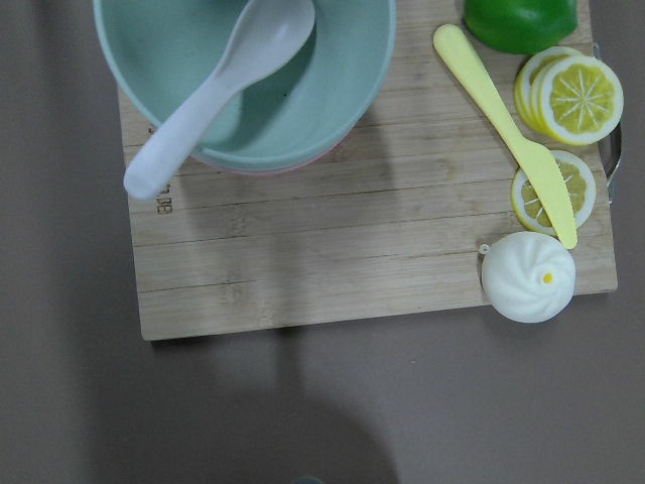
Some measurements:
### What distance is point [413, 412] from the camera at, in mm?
328 mm

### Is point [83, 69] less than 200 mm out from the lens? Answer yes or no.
No

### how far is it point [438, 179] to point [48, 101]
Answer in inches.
11 in

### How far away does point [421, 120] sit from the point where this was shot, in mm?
325 mm

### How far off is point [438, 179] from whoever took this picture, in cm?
33 cm

